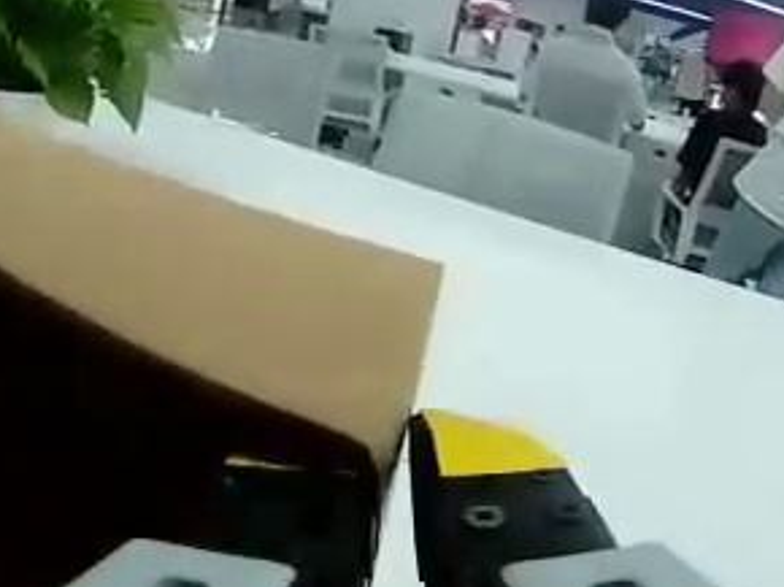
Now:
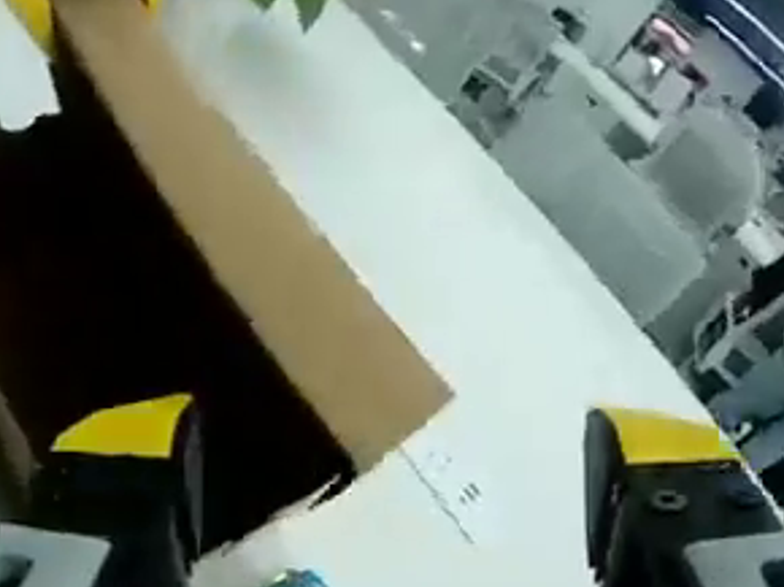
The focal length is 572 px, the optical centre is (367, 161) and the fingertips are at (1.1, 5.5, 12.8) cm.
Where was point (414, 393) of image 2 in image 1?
[398, 296]
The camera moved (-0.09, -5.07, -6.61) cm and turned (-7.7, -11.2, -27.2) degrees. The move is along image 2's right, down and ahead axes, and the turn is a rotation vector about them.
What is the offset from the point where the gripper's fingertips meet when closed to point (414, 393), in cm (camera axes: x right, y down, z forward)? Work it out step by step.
Same point in image 1: (398, 296)
Lens distortion: too large to triangulate
Depth by eye ≈ 16.4 cm
Right of the camera ≈ 1.4 cm
Down from the camera ≈ 7.1 cm
From the fingertips = (right, down, depth) - fingertips = (1.4, 7.1, 16.4) - (1.1, 5.5, 12.8) = (0.3, 1.6, 3.6) cm
If I closed now, would that point be between the fingertips? no
